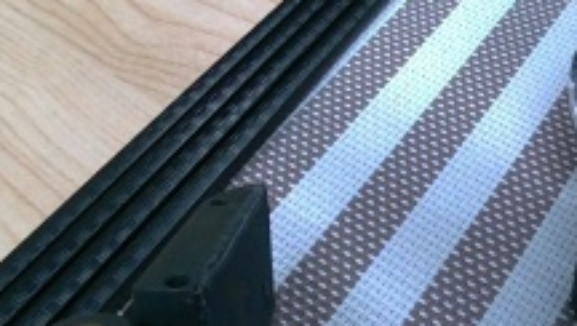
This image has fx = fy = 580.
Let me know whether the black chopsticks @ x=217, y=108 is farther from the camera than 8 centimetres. yes
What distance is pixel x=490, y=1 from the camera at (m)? about 0.145 metres
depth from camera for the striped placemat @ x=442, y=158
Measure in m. about 0.120 metres
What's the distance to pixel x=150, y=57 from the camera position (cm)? about 14.7 centimetres
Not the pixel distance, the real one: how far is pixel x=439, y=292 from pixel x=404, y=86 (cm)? about 5.1 centimetres
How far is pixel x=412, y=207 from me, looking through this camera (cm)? about 11.5 centimetres
